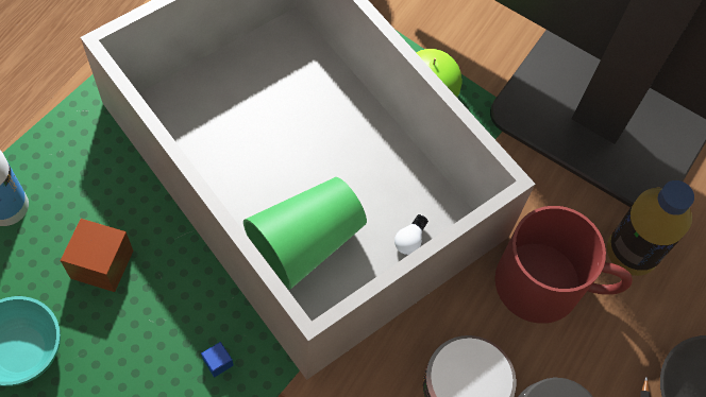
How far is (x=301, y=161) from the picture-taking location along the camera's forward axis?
1010 mm

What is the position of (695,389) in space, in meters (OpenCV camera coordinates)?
(0.336, 0.187, 0.920)

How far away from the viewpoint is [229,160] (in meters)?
1.00

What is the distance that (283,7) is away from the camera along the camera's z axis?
3.564 ft

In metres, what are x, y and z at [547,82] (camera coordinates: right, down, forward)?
(0.219, -0.132, 1.065)

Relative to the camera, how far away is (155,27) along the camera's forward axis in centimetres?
96.5

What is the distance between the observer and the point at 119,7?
6.601 ft

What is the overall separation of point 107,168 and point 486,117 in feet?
1.36

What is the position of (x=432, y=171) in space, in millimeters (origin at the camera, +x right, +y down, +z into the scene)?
(85, -29, 1013)

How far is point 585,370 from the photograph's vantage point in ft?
3.04

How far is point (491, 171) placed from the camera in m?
0.91

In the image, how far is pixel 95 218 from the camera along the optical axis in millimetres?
970

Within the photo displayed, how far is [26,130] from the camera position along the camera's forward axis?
101.2 centimetres

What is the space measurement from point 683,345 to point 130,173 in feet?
1.92

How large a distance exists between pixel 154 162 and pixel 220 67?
0.515ft
